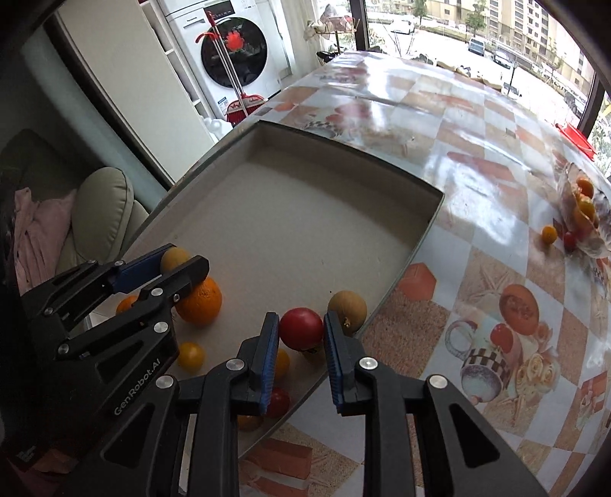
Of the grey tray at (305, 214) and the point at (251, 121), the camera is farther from the point at (251, 121).
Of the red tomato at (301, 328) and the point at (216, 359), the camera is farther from the point at (216, 359).
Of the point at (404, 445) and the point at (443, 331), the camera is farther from the point at (443, 331).
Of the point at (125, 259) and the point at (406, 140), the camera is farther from the point at (406, 140).
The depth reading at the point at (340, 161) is 201 mm.
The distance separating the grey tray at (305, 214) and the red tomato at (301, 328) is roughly 118 mm.
